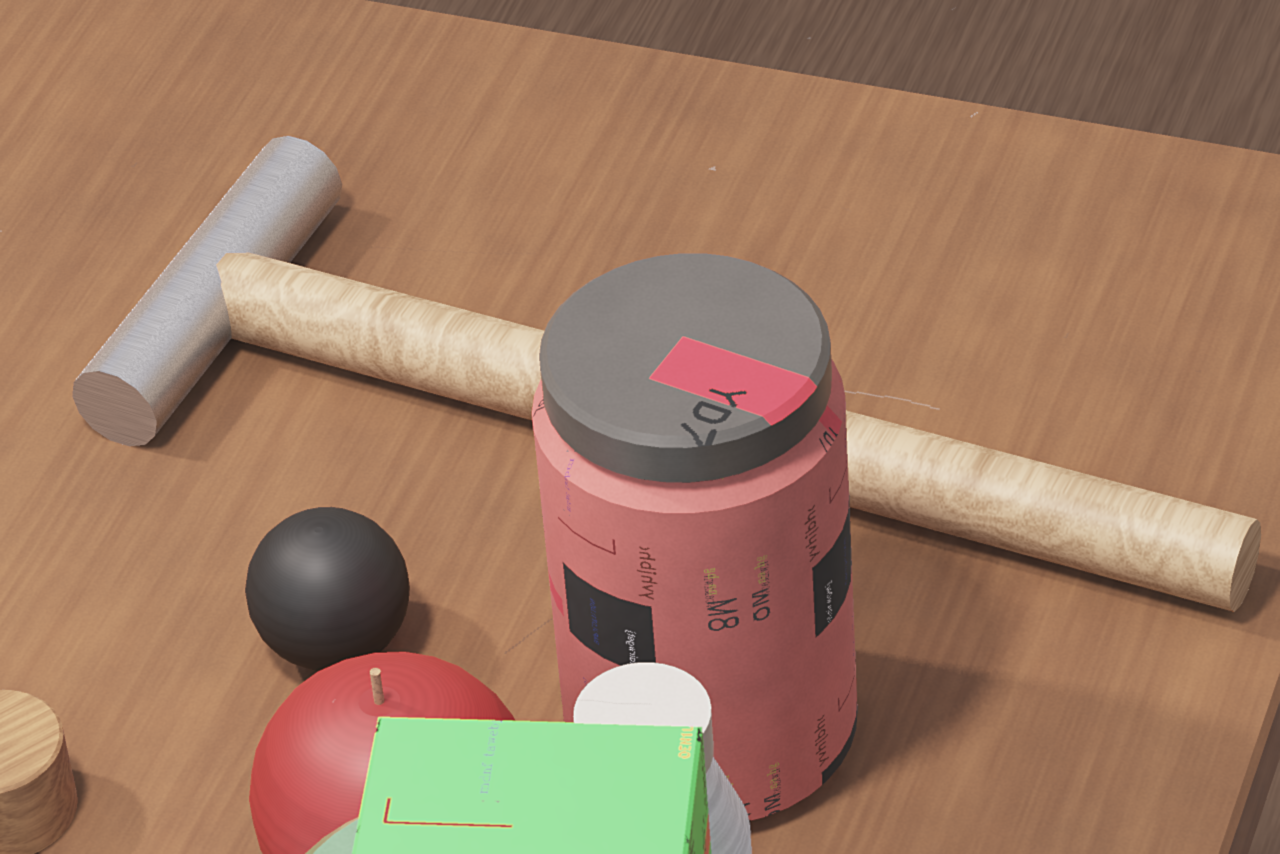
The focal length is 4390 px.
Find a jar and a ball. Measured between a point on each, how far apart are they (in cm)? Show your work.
Jar: at (704, 507), depth ~ 102.4 cm
Ball: at (327, 587), depth ~ 112.4 cm
Gap in the image plane ~ 9.8 cm
Depth gap = 112.4 - 102.4 = 10.0 cm
Distance = sqrt(gap in the image plane**2 + depth gap**2) = sqrt(9.8**2 + 10.0**2) = 14.0 cm
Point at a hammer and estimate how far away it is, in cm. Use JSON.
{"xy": [503, 375], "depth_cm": 120.6}
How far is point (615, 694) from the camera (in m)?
0.96
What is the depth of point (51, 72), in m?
1.35
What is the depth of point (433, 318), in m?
1.22
